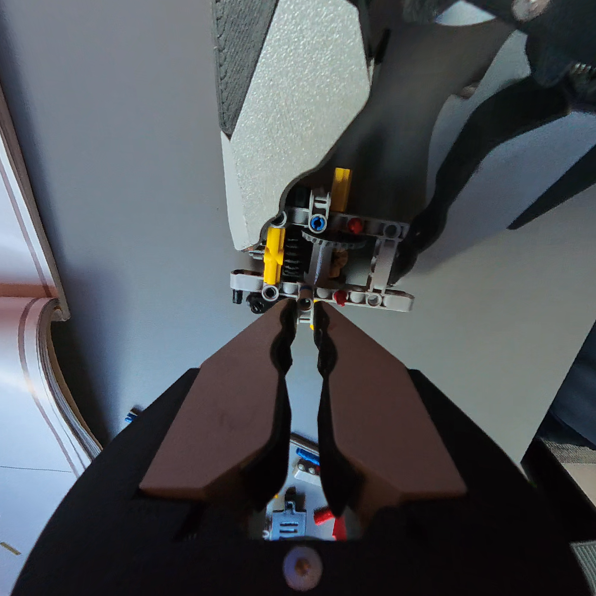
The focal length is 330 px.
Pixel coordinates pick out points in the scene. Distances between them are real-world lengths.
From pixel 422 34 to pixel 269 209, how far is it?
9.4 centimetres

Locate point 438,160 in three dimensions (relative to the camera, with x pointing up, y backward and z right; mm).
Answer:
(55, -144, 58)

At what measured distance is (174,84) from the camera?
0.468 feet

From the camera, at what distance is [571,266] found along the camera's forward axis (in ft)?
0.570

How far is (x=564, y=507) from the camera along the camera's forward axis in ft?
1.110

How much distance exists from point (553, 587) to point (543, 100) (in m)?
0.099

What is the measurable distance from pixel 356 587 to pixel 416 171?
0.512 feet

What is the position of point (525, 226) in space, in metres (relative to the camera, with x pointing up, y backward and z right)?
(0.033, -0.167, 0.112)

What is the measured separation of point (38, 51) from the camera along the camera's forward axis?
0.452ft

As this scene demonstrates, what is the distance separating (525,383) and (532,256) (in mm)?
81

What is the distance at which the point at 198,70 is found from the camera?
0.464 ft

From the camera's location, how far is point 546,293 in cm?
17.9

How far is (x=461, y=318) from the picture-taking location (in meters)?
0.182

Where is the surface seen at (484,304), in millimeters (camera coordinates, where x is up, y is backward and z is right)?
(-5, -179, 102)

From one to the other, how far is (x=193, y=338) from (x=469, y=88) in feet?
0.529

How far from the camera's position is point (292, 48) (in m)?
0.076

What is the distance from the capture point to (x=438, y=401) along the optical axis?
0.081m
